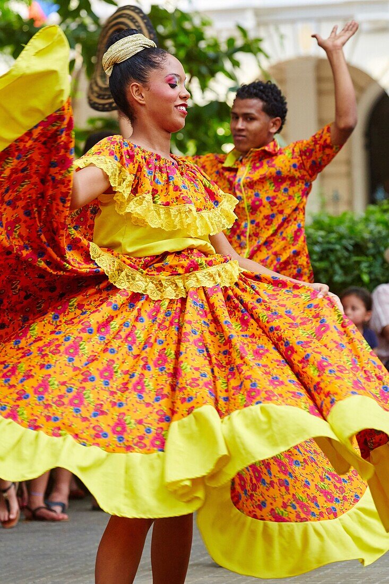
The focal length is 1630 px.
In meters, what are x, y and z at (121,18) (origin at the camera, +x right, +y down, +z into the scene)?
(-0.47, -1.77, 10.53)

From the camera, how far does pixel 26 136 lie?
4.66 meters

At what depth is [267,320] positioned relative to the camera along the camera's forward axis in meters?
5.16

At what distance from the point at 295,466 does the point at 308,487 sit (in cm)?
10

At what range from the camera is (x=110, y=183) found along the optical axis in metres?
5.20

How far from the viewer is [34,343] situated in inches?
200

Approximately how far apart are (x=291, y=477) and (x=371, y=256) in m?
8.84

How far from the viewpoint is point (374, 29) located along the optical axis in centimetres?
2649

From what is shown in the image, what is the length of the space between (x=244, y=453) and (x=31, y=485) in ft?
21.2

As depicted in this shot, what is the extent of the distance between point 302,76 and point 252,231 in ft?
65.3

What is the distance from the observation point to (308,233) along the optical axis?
14.2 m

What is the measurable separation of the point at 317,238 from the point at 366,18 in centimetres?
1282

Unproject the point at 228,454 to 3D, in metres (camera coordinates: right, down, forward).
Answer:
(0.09, 0.43, 4.36)

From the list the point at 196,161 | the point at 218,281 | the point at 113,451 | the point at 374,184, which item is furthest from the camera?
the point at 374,184

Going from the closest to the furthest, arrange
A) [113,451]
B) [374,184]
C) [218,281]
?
[113,451]
[218,281]
[374,184]

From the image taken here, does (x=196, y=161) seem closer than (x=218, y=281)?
No

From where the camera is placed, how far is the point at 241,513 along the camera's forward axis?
5.46 meters

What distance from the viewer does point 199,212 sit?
5549mm

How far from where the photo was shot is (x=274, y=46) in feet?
89.3

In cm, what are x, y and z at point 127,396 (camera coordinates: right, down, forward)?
(-19, 30, 474)

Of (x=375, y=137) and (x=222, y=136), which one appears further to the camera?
(x=375, y=137)

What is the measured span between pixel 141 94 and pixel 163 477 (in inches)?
69.0

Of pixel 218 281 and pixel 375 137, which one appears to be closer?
pixel 218 281
